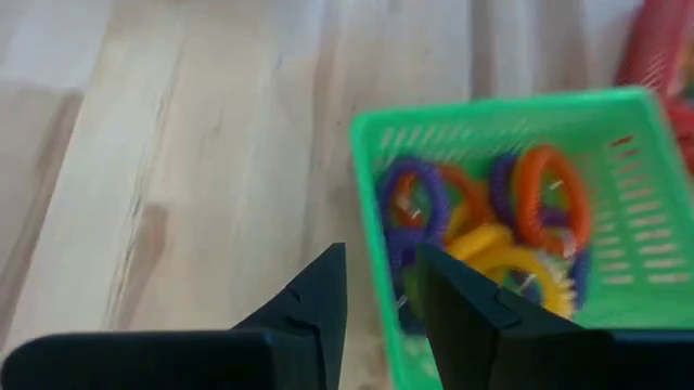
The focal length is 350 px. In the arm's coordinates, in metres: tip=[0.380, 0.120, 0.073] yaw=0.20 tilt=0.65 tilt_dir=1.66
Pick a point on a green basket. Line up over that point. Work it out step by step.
Green basket: pixel (605, 128)
Where the gripper would land: (376, 262)
Offset right in the picture ≈ 0.127 m
Offset up in the picture ≈ 0.074 m
Picture right, in the arm's axes = (cos(yaw), sin(yaw)) = (cos(0.20), sin(0.20)) = (0.980, 0.199)
Picture up, in the arm's axes = (-sin(yaw), cos(yaw)) = (-0.199, 0.980)
Move = offset right × picture right + offset up × picture up = 0.127 × (0.980, 0.199) + 0.074 × (-0.199, 0.980) = (0.110, 0.098) m
New position = tip + move = (0.380, 0.120) + (0.110, 0.098) = (0.490, 0.218) m
Length of the move = √(0.110² + 0.098²) = 0.147 m
Already lined up (within 0.02 m)? 0.147 ≥ 0.02, so no
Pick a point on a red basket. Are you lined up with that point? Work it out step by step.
Red basket: pixel (664, 23)
Where the gripper would land: (376, 262)
Offset right in the picture ≈ 0.186 m
Offset up in the picture ≈ 0.151 m
Picture right, in the arm's axes = (cos(yaw), sin(yaw)) = (cos(0.20), sin(0.20)) = (0.980, 0.199)
Picture up, in the arm's axes = (-sin(yaw), cos(yaw)) = (-0.199, 0.980)
Move = offset right × picture right + offset up × picture up = 0.186 × (0.980, 0.199) + 0.151 × (-0.199, 0.980) = (0.152, 0.185) m
New position = tip + move = (0.380, 0.120) + (0.152, 0.185) = (0.532, 0.305) m
Length of the move = √(0.152² + 0.185²) = 0.239 m
Lined up (within 0.02 m)? 0.239 ≥ 0.02, so no
